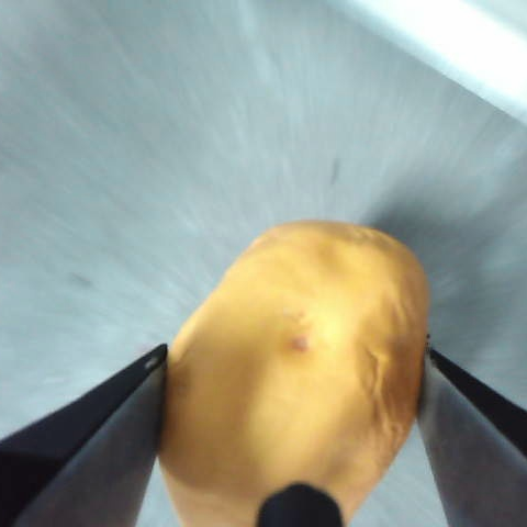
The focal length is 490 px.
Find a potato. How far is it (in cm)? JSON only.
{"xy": [294, 373], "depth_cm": 10.2}
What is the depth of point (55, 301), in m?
0.225
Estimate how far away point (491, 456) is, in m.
0.090
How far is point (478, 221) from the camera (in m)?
0.189
